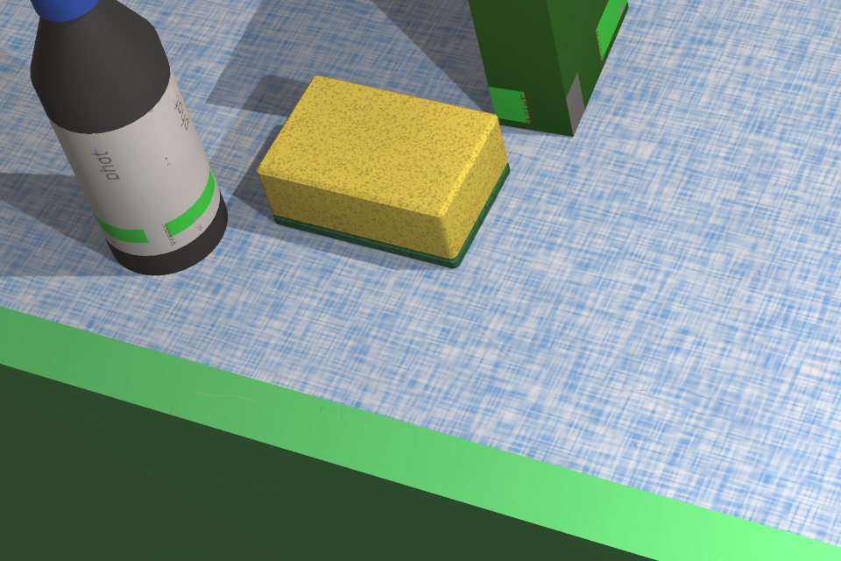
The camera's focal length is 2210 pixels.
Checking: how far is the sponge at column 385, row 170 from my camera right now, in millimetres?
984
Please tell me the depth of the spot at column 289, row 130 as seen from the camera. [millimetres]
1010
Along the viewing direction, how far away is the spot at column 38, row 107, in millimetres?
1108
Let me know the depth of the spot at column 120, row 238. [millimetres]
1008
